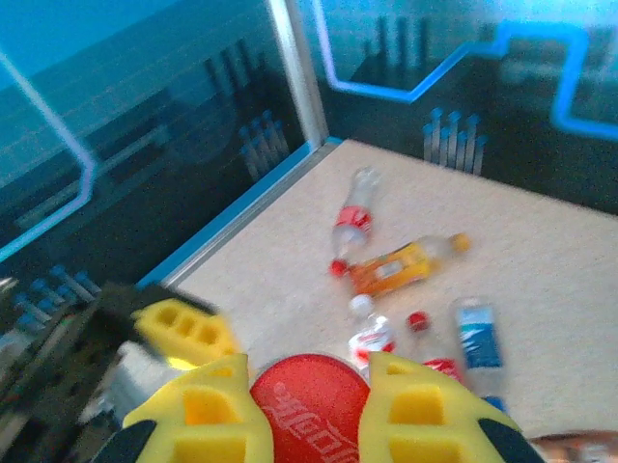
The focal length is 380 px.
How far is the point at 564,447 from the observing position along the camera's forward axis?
39.3 cm

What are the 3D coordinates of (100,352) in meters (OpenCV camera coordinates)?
(-0.110, 0.062, 0.197)

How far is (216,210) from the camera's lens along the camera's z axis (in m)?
0.888

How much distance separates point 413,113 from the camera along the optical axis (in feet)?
2.532

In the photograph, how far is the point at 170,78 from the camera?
0.698m

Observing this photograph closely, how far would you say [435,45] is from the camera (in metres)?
0.649

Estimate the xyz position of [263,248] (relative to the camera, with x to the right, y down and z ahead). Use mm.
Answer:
(-96, 26, 769)

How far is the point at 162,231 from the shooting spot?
0.804 metres

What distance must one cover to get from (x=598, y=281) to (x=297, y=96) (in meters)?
0.714

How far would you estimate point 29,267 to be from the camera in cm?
64.2

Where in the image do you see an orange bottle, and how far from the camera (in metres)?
(401, 265), 0.591 metres

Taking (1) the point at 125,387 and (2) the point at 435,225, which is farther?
(2) the point at 435,225

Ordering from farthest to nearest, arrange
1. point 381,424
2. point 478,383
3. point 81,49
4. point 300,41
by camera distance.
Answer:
point 300,41 > point 81,49 > point 478,383 > point 381,424

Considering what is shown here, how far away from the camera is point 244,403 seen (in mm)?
68

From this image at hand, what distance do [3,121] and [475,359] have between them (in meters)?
0.733

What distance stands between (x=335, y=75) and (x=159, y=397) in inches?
34.57

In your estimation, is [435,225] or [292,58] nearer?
[435,225]

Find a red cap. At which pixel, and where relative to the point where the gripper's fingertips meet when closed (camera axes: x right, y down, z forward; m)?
[309,387], offset (-0.002, -0.005, -0.020)

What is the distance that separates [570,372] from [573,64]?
425 millimetres
